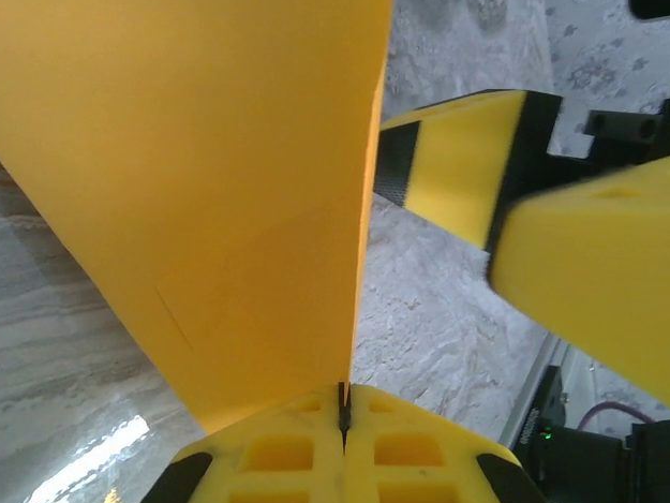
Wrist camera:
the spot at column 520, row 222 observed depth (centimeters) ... 6.0
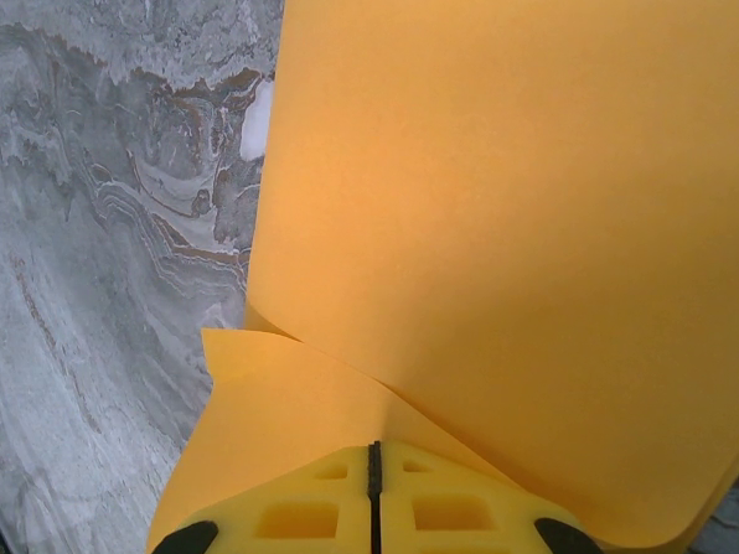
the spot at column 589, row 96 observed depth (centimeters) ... 6.4
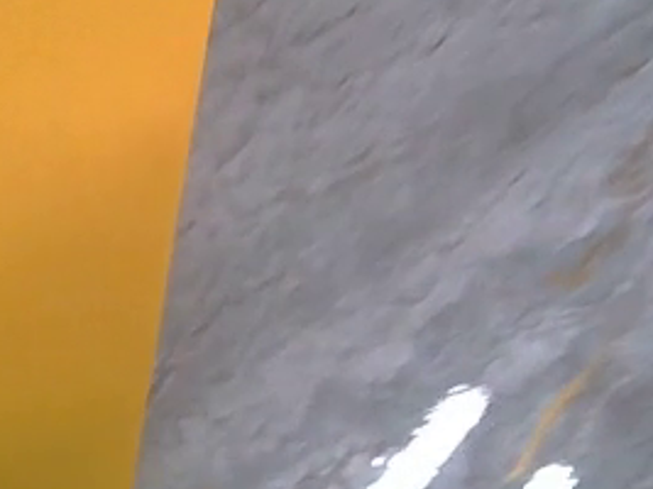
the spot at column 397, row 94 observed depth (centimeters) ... 19.7
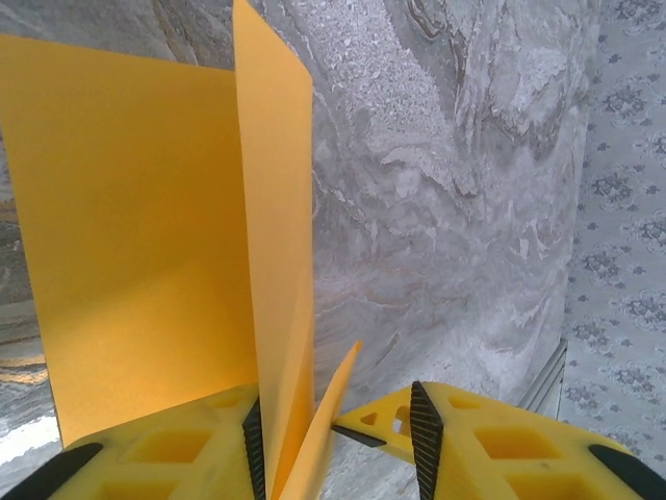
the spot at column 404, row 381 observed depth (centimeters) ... 25.1
